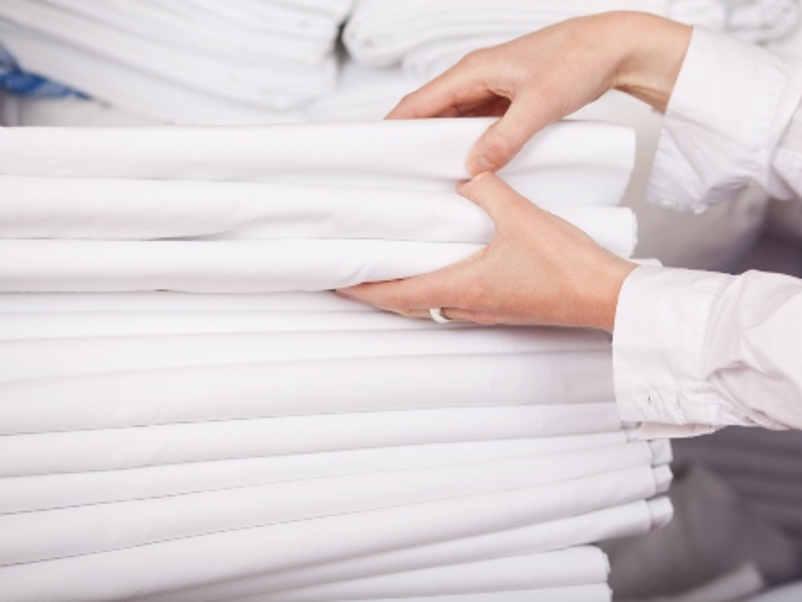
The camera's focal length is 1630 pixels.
The distance between the lens and the shirt cuff near x=724, y=120 is 928 millimeters.
